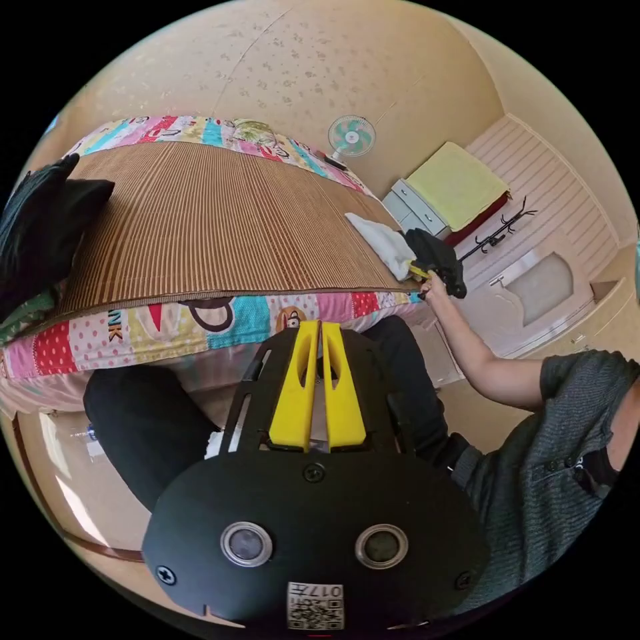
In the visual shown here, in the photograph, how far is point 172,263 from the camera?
0.27 metres

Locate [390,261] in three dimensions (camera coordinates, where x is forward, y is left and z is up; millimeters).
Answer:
(669, -256, 253)

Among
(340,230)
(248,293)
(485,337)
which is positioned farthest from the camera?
(485,337)

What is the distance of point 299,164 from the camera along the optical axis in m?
0.84

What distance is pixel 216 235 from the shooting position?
348 mm

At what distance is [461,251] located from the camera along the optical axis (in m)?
1.87

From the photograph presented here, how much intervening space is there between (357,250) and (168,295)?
0.57 metres

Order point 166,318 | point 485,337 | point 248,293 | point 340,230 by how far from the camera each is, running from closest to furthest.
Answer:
1. point 166,318
2. point 248,293
3. point 340,230
4. point 485,337

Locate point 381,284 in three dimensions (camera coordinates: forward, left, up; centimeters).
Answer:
(59.5, -19.2, 14.1)

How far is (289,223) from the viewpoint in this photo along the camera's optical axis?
1.647 ft

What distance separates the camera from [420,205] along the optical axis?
1.74 metres

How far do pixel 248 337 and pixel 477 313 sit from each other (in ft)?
8.50

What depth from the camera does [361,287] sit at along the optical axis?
0.52 m

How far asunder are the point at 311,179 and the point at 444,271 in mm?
842

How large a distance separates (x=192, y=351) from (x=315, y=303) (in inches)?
10.47

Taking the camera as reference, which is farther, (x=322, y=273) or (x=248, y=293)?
(x=322, y=273)

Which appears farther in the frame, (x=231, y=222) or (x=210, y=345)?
(x=231, y=222)

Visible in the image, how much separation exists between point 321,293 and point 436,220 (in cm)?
205.9

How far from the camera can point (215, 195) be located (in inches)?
15.79

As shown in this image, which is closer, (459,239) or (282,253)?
(282,253)

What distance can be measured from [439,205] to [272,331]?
2411 mm

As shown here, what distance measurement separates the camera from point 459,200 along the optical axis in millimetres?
1485

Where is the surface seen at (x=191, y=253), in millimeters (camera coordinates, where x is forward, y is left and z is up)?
(298, 258, 143)
